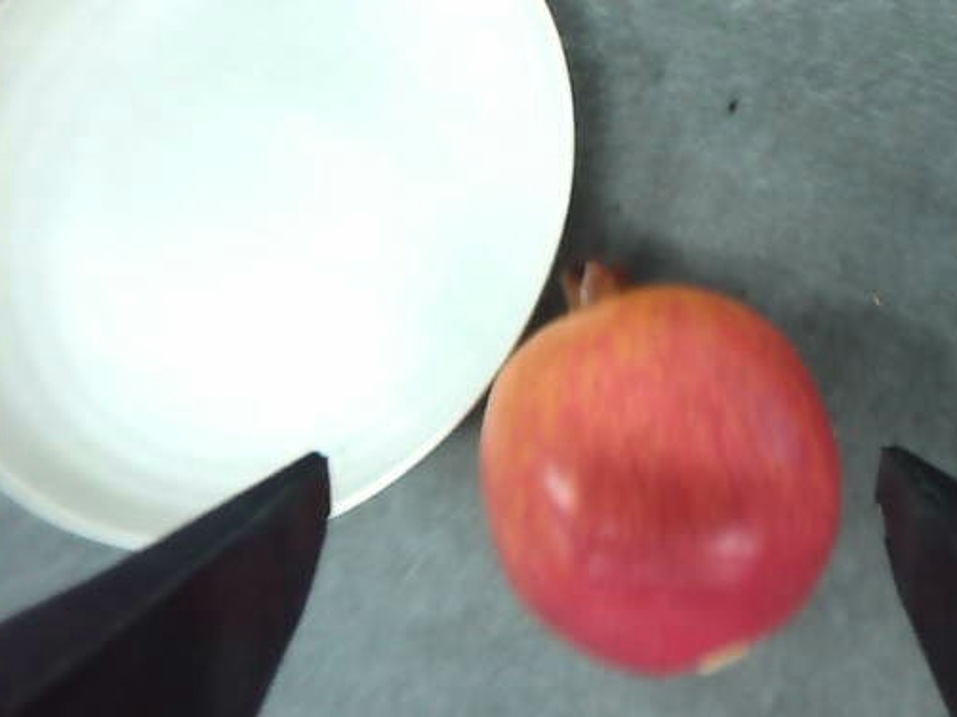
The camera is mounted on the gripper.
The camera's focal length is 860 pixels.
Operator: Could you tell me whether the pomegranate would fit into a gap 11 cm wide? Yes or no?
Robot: Yes.
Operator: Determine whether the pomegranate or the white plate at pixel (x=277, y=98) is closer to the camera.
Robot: The pomegranate.
